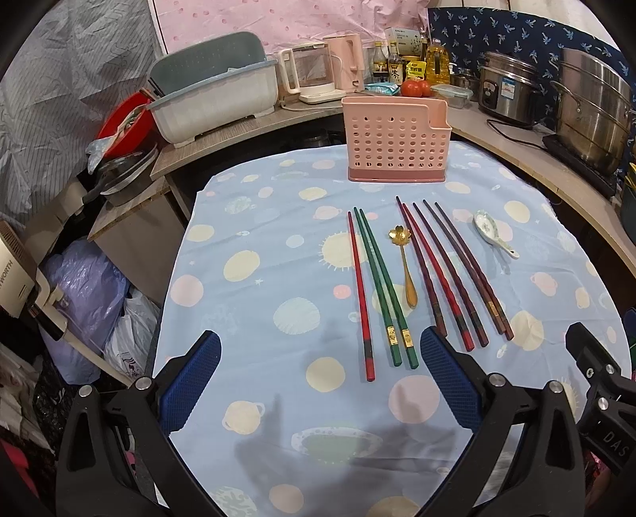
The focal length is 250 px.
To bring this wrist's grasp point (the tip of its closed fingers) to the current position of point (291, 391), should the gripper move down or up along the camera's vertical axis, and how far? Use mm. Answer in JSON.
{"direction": "down", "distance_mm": 86}

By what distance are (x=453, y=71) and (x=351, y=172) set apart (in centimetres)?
104.7

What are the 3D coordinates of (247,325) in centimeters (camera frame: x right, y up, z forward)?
(-7.7, -7.3, 25.0)

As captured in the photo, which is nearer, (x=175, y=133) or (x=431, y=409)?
(x=431, y=409)

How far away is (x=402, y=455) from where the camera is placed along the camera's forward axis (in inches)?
5.63

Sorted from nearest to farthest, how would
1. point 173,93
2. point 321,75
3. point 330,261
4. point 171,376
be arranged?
1. point 171,376
2. point 330,261
3. point 173,93
4. point 321,75

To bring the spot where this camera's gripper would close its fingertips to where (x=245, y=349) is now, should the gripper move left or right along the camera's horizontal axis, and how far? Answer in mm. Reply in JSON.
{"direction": "left", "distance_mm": 74}

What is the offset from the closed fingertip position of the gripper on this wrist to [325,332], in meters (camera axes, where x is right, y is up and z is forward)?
(0.007, -0.039, 0.105)

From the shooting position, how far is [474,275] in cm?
24.9

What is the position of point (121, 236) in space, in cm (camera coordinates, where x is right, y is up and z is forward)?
(-64.6, 7.3, 60.5)

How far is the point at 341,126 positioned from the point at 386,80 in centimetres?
40.2

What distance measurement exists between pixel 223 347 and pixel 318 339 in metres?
0.103

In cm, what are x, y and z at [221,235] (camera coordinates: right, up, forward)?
(-15.2, 3.6, 36.3)

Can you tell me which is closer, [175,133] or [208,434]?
[208,434]

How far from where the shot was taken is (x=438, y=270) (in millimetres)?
262

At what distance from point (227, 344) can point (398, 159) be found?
0.378m

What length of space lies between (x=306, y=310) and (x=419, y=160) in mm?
314

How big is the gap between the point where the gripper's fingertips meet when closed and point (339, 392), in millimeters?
105

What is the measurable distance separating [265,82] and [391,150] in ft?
1.555

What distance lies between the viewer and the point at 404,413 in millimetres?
169

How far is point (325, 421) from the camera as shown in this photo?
17.5 centimetres

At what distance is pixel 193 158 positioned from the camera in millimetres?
531

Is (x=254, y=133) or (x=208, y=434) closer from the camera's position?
(x=208, y=434)

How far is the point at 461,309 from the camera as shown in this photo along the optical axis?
0.743 ft

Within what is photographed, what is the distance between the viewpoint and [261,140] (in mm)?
661

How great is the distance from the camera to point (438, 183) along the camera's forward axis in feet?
1.280

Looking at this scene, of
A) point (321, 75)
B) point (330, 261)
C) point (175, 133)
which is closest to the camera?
point (330, 261)
